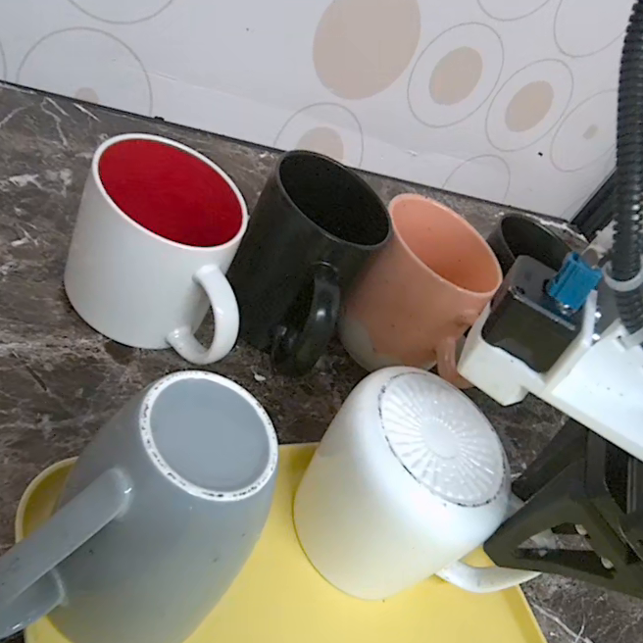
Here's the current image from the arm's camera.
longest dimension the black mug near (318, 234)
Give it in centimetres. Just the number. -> 12.4
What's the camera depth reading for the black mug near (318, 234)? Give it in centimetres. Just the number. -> 36.9
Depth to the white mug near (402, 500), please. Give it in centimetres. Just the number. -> 29.7
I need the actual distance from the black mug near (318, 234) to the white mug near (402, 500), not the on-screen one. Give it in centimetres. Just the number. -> 15.1
